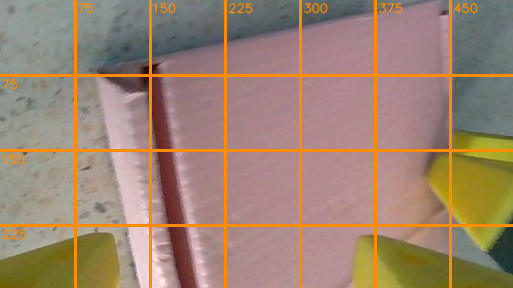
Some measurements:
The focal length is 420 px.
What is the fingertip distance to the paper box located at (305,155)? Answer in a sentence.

Measured at the fingertips, my distance to the paper box located at (305,155) is 5.8 centimeters.

